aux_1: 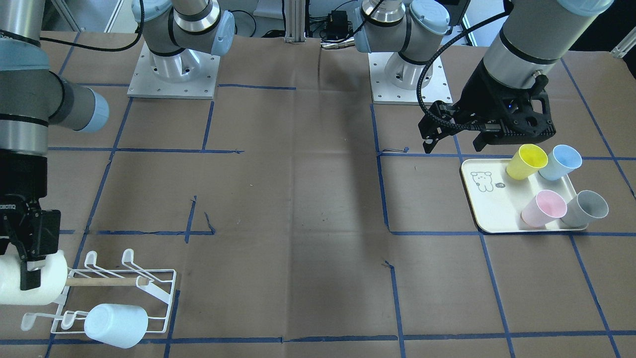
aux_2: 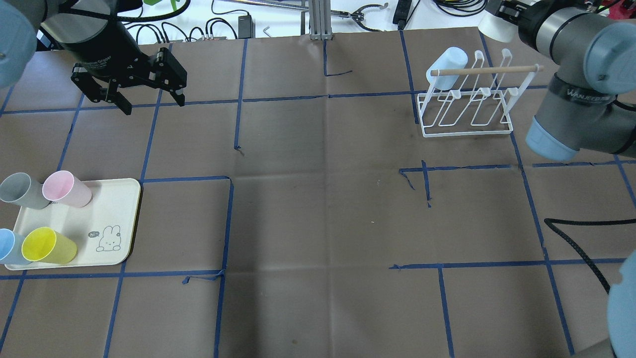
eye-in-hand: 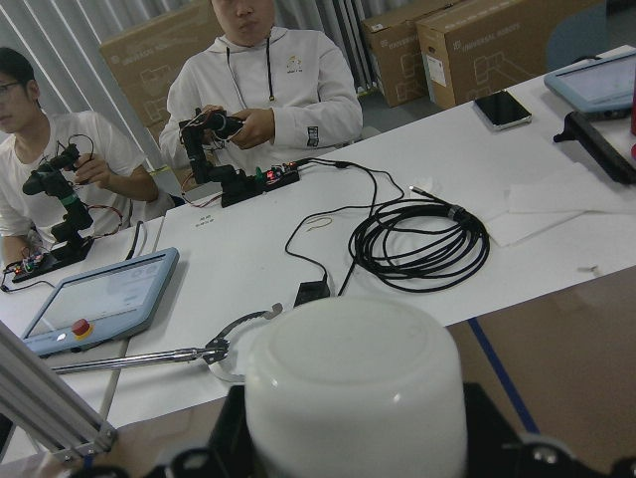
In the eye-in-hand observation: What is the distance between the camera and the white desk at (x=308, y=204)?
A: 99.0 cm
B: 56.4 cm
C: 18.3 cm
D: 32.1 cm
A
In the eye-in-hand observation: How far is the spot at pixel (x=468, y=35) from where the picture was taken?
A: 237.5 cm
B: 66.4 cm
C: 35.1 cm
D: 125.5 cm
A
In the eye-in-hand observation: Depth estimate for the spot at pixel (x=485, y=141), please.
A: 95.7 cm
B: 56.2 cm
A
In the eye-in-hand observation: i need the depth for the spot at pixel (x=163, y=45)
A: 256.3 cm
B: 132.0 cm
A
